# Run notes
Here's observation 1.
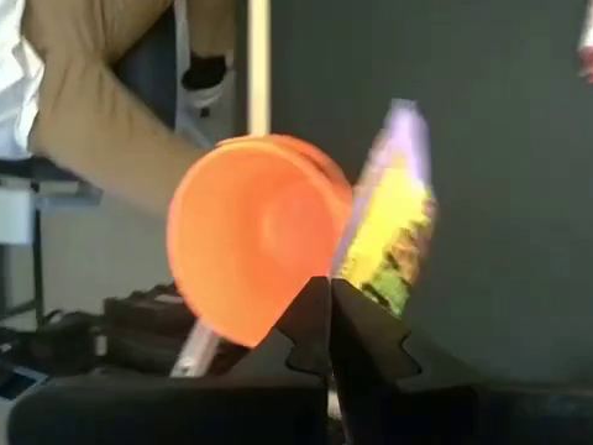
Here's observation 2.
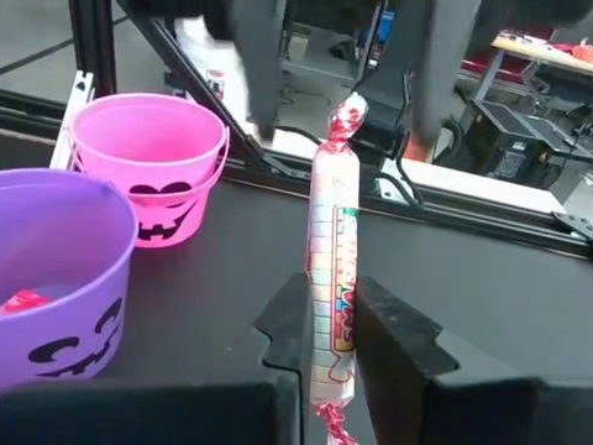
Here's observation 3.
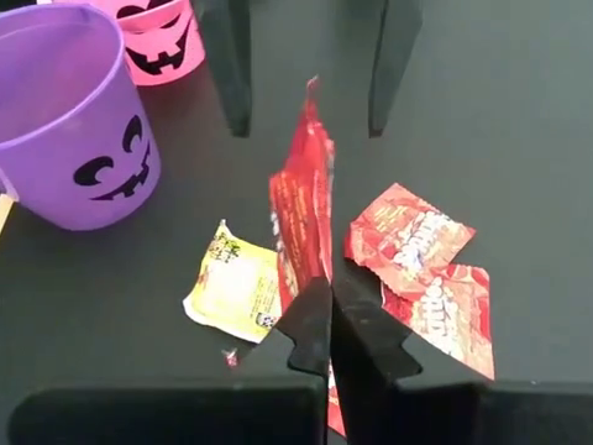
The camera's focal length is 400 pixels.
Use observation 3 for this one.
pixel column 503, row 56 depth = 39 cm
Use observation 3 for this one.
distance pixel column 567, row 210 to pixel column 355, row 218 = 16 cm
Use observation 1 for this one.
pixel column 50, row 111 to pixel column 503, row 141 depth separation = 33 cm
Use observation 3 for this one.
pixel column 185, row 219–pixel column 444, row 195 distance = 21 cm
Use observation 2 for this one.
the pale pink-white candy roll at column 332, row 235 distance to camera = 10 cm
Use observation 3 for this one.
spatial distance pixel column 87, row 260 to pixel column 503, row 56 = 42 cm
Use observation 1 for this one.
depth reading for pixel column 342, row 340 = 8 cm
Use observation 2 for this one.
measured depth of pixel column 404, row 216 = 56 cm
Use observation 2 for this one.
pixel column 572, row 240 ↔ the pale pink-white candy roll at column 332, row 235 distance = 62 cm
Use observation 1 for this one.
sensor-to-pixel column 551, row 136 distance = 30 cm
